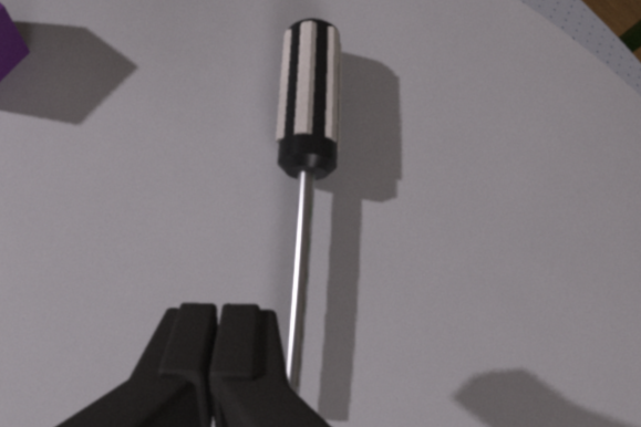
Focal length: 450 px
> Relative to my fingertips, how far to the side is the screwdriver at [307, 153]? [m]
Measured left/right from the fingertips, the screwdriver at [307, 153] sits 0.020 m right.
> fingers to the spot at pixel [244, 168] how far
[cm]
The Euclidean distance from the gripper fingertips to the spot at pixel [244, 168] is 8.5 cm.
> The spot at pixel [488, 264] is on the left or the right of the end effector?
The spot at pixel [488, 264] is positioned to the gripper's right.
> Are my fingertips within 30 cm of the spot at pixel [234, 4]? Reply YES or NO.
YES
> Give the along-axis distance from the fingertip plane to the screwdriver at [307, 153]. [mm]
The remaining forward travel before the fingers are even with the screwdriver at [307, 153] is 69 mm.
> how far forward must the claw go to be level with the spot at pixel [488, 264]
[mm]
Measured along the approach axis, the fingertips are short of the spot at pixel [488, 264] by 76 mm.
